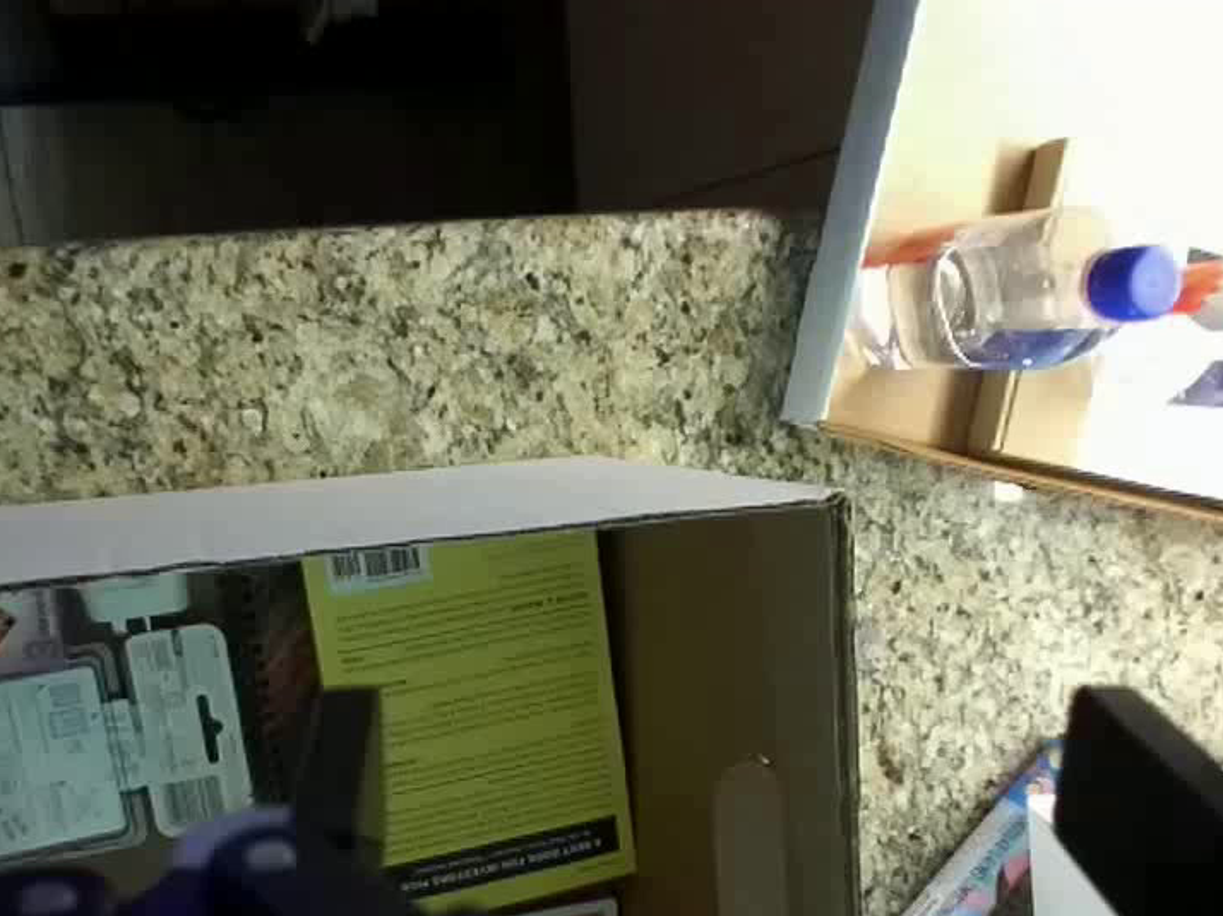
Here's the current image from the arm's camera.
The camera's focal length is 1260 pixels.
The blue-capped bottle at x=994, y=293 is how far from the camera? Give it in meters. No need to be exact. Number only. 0.55
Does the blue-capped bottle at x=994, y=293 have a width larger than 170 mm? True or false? False
